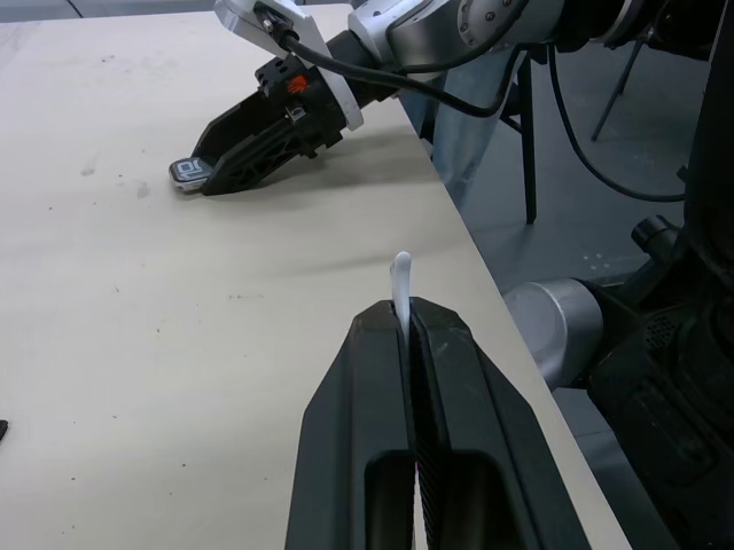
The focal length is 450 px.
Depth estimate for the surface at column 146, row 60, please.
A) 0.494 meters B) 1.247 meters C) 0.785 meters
A
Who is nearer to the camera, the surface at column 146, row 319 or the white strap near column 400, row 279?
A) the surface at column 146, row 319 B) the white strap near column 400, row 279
B
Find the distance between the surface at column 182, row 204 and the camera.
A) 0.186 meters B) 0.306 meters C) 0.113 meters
B
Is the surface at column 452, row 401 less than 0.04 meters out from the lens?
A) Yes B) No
B
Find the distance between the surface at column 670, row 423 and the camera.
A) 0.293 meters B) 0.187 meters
A
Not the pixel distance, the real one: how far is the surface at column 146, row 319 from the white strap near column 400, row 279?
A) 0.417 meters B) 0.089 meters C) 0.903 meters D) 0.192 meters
D
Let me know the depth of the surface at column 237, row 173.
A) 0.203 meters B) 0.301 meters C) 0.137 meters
B
